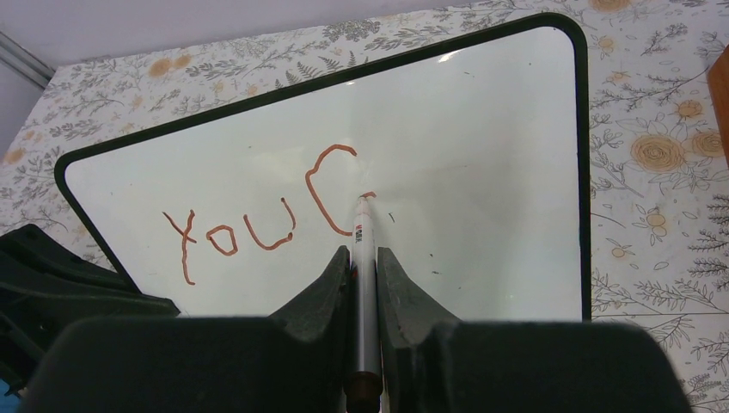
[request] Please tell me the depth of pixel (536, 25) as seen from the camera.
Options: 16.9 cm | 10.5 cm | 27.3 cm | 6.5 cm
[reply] 16.9 cm
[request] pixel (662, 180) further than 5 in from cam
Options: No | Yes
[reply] Yes
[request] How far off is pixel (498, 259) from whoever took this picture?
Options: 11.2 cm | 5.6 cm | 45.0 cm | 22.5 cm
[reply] 22.5 cm
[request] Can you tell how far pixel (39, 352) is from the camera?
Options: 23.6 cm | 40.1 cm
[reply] 23.6 cm
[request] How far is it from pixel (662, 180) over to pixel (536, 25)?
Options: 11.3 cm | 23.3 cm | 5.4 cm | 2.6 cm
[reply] 23.3 cm
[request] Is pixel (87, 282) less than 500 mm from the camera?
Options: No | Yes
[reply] Yes
